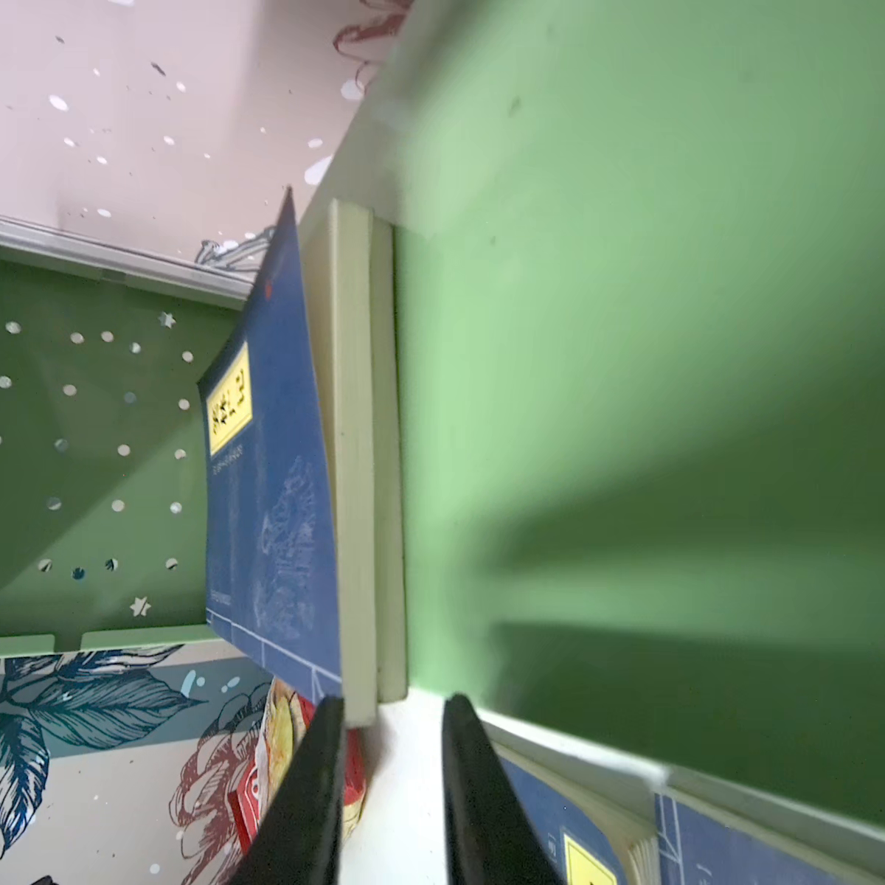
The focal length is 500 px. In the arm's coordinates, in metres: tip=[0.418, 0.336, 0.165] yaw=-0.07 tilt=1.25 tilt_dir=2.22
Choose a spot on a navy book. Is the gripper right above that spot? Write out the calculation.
Navy book: at (273, 613)
Spot straight below the gripper: (486, 709)
Offset right in the picture: about -0.076 m
Offset up in the picture: about 0.018 m
Picture right, in the arm's axes = (cos(yaw), sin(yaw)) = (cos(-0.07), sin(-0.07)) = (0.998, -0.070)
Picture up, in the arm's axes = (-sin(yaw), cos(yaw)) = (0.070, 0.998)
Move = offset right * picture right + offset up * picture up = -0.076 * (0.998, -0.070) + 0.018 * (0.070, 0.998) = (-0.075, 0.023) m
Goal = tip + move = (0.418, 0.336) + (-0.075, 0.023) = (0.343, 0.359) m
Length of the move = sqrt((-0.075)^2 + 0.023^2) = 0.078 m
Lined up (within 0.02 m)? 0.078 >= 0.02, so no
